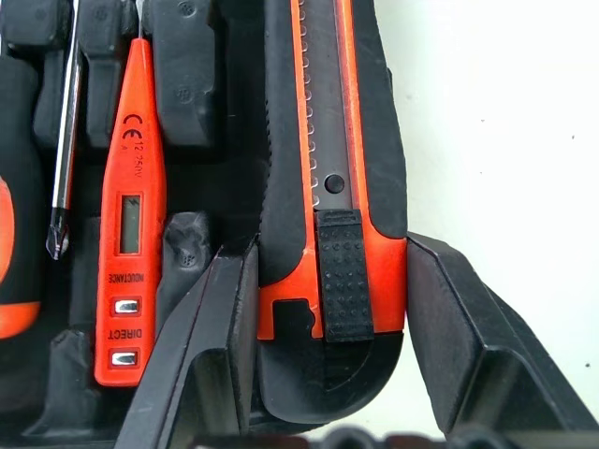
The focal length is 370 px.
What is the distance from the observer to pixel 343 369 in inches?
3.71

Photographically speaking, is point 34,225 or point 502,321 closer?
point 502,321

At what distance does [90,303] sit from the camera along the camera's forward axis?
0.358 feet

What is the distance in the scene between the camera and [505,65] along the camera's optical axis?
0.482ft

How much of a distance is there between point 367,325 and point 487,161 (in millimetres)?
87

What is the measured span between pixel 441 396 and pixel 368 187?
53mm

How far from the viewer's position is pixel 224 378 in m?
0.064

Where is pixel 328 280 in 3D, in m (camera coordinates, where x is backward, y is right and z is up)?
(-0.095, 0.008, -0.014)

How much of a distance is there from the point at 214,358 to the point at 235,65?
10.3 cm

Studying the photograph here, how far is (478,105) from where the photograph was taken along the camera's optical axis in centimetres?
14.3

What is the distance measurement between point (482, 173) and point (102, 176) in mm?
135

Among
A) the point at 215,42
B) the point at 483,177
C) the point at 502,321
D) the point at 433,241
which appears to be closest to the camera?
the point at 502,321

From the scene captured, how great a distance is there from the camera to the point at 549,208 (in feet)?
0.457

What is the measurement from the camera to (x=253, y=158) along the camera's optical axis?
0.411 ft

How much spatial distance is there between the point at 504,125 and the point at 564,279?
0.062 metres

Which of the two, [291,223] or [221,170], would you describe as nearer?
[291,223]

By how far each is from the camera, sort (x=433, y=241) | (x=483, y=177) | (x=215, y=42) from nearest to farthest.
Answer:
(x=433, y=241) → (x=215, y=42) → (x=483, y=177)

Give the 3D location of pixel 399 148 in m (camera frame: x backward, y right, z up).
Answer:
(-0.104, 0.028, 0.022)

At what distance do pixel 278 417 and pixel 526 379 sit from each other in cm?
6.5

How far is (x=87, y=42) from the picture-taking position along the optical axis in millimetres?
113

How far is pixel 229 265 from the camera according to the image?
8.8 cm

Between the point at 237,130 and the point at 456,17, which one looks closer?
the point at 237,130

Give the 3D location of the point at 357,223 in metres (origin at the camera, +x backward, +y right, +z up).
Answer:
(-0.099, 0.015, 0.001)
